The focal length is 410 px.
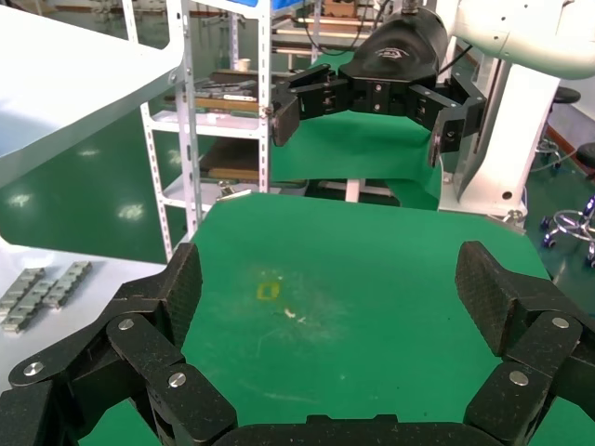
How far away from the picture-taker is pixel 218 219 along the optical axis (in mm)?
704

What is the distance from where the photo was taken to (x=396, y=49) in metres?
0.32

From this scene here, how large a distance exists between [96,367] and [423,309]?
516mm

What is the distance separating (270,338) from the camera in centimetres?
49.7

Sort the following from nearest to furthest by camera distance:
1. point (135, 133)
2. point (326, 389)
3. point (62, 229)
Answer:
point (326, 389) → point (62, 229) → point (135, 133)

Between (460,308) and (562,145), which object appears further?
(562,145)

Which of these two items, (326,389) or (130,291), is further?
(326,389)

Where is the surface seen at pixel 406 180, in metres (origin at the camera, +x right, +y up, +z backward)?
(0.372, 0.144, -1.377)

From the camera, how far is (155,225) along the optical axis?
201.0 centimetres

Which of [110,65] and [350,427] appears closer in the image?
[350,427]

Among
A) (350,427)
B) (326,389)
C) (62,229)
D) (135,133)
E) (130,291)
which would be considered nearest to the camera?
(350,427)

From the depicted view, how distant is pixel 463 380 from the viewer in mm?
462

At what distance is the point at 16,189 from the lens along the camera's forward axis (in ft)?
7.25

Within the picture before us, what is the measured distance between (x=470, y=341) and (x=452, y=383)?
0.08 metres

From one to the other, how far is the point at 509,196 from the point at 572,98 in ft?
4.48

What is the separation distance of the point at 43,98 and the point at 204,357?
33.4 cm

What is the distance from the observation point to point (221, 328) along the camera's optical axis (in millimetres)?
506

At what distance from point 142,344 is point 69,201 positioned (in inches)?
93.15

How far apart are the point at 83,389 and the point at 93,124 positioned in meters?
0.36

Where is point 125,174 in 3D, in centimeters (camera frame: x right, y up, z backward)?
(-103.6, 29.3, -243.2)

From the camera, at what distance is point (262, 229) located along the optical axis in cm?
68.9

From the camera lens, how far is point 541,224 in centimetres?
218.8

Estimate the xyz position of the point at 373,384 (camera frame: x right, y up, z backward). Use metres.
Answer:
(0.085, -0.181, -0.450)
